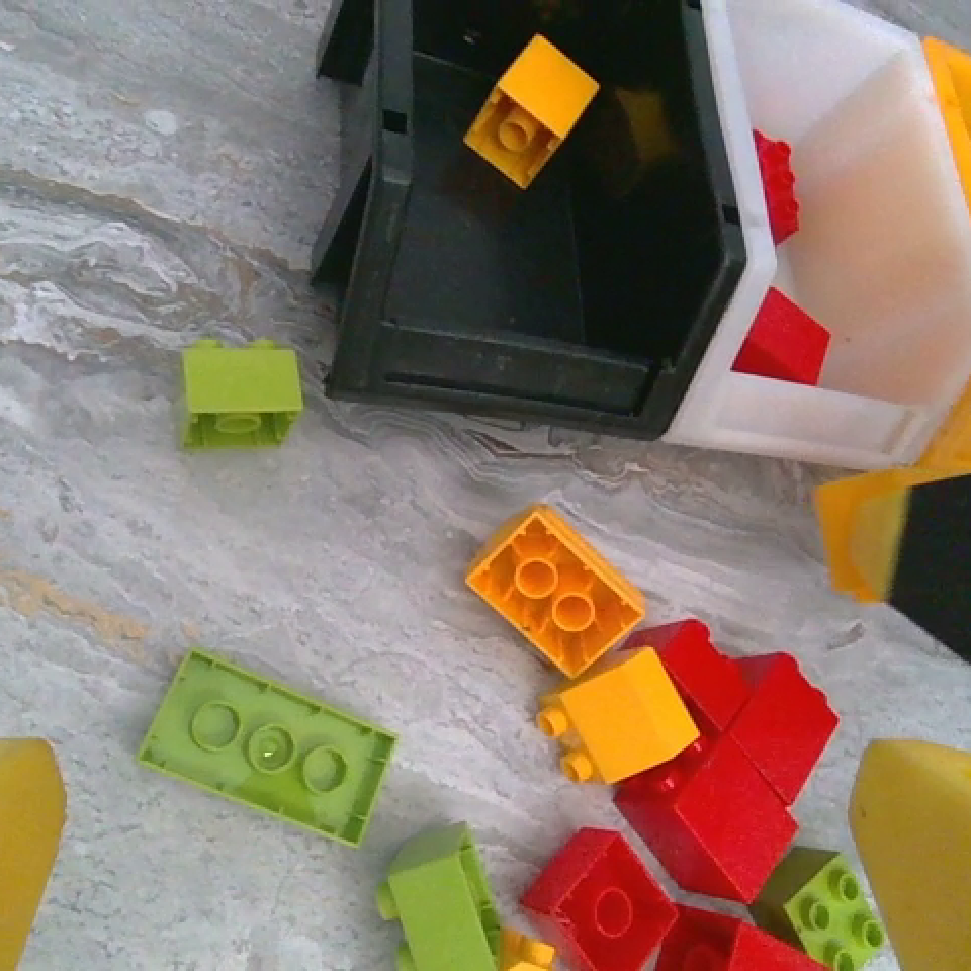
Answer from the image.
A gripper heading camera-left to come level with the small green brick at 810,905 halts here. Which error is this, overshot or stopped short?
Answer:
overshot
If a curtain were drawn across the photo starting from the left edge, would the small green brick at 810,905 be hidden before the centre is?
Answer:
no
